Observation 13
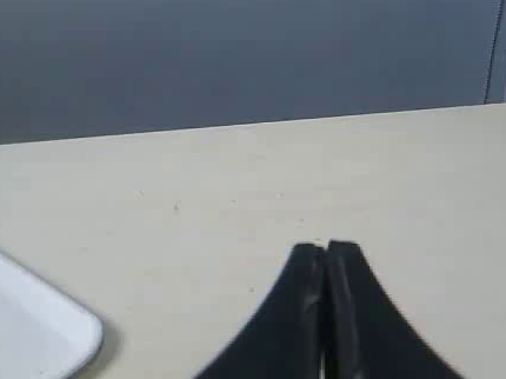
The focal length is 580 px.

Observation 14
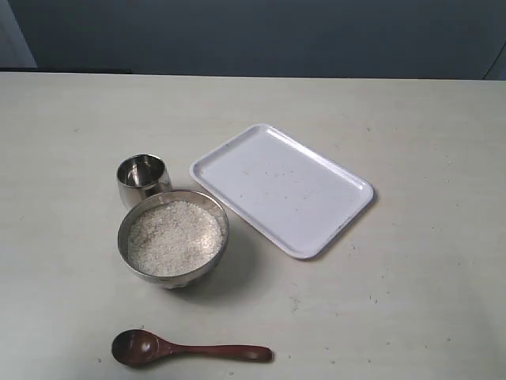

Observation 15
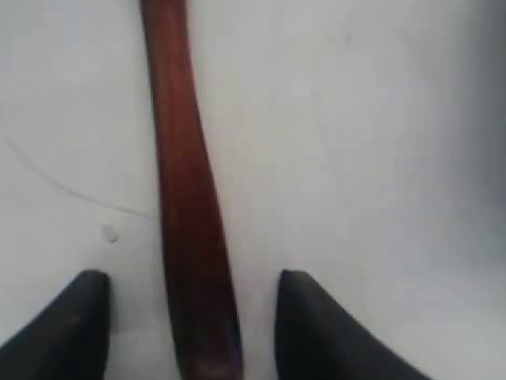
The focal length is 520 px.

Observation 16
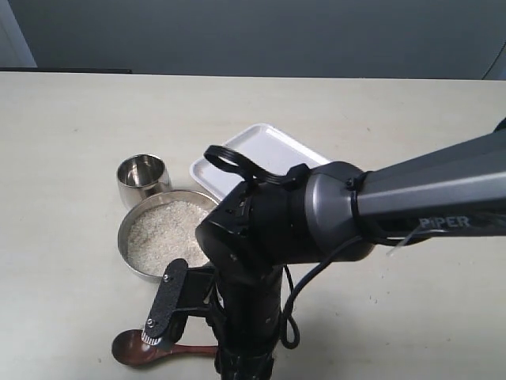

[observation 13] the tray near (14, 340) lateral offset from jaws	Left 20.8 cm
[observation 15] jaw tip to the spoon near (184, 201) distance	2.9 cm
